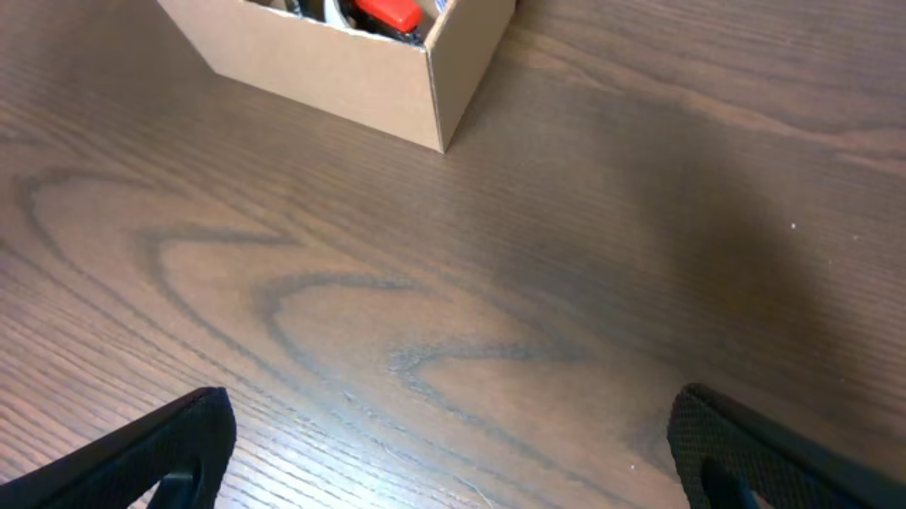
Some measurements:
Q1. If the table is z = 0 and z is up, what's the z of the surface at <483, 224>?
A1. roughly 0.0 cm

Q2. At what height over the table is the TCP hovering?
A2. roughly 17.6 cm

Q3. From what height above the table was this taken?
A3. roughly 27.7 cm

